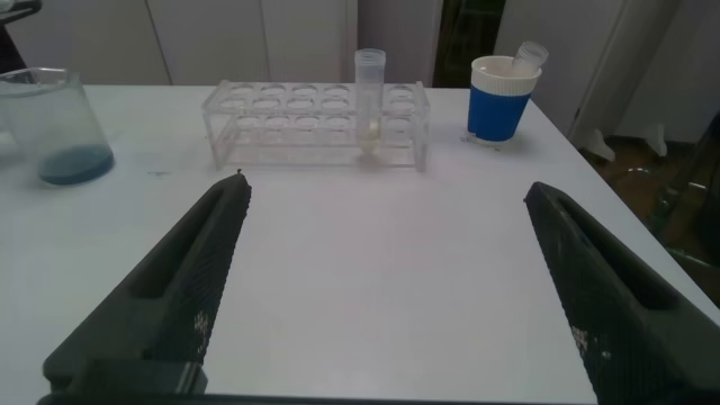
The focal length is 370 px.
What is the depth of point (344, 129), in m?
0.394
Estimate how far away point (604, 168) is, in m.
1.641
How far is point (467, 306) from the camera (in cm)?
27.3
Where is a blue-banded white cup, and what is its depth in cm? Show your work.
Pixel: (501, 91)
Opposite edges: (501, 143), (507, 56)
Apparent size = sqrt((507 - 501)^2 + (143 - 56)^2) = 87 px
Physical size: about 10.4 cm
Depth = focal length * physical size / apparent size = 370 * 10.4 / 87 = 44.2 cm
